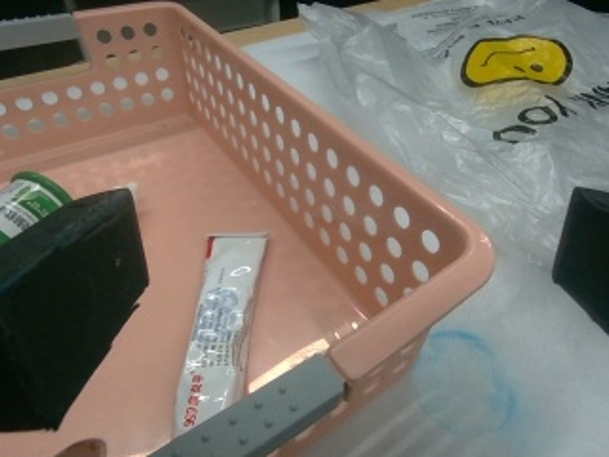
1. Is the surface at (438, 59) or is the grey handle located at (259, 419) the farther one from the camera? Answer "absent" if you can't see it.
surface at (438, 59)
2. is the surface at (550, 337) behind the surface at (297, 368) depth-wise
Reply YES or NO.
YES
